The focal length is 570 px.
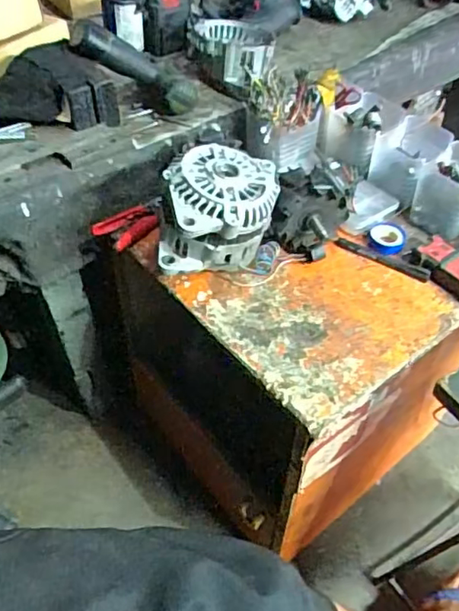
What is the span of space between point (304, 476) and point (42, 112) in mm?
599

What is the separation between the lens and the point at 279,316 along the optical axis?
722 millimetres

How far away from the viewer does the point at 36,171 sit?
0.782m

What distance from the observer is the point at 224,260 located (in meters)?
0.725

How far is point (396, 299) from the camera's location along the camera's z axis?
2.438ft

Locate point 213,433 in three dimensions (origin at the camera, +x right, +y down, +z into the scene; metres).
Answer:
(-0.030, 0.240, 1.078)

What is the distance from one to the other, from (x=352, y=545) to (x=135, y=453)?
43.5 cm

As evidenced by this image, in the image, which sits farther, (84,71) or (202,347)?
(202,347)

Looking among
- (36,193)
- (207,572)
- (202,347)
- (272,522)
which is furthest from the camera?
(202,347)

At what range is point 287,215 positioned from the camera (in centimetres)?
74.9

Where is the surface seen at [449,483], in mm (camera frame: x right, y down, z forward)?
(425, 343, 1096)

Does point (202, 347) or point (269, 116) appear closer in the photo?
point (269, 116)

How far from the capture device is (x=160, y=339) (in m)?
1.007

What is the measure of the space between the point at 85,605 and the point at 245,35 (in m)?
0.934

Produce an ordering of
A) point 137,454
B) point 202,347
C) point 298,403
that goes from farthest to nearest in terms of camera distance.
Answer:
point 137,454, point 202,347, point 298,403

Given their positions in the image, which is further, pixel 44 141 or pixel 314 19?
pixel 314 19

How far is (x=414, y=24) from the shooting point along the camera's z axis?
119.3cm

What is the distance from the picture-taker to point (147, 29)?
102.6 centimetres

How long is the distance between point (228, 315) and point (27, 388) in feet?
2.244

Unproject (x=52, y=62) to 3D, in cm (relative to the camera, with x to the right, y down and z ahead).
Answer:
(-24.5, -33.5, 78.4)

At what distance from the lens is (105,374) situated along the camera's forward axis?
1051mm

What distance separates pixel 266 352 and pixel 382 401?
0.174m

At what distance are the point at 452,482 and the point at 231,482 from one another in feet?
1.405
